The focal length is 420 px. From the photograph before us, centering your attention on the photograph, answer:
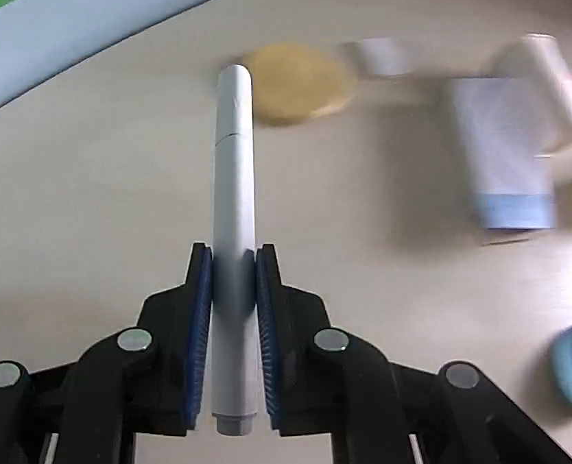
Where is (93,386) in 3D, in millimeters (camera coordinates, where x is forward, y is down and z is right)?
(64, 28, -32)

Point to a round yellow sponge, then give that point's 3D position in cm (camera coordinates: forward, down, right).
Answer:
(300, 83), at (30.9, -11.3, 1.3)

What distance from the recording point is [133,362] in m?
0.073

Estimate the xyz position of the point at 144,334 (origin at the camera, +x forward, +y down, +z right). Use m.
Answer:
(0.081, 0.021, -0.028)

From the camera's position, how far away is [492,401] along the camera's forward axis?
0.212ft

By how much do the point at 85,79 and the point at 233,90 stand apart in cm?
21.8

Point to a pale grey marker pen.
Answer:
(234,173)

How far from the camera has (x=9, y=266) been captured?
235 millimetres

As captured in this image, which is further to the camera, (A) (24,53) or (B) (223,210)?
(A) (24,53)

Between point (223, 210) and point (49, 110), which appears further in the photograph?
point (49, 110)

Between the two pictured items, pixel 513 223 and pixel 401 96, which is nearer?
pixel 513 223

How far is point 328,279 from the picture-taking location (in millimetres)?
264

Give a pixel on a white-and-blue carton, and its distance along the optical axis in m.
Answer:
(499, 153), 0.273 m

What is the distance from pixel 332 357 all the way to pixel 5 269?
0.246m

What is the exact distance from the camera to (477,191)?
0.264 m

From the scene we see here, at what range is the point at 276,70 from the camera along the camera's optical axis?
0.310 metres

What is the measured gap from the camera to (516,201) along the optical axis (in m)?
0.263

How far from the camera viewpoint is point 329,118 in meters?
0.309

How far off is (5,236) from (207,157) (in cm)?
15.3

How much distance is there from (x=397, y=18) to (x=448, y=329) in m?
0.291
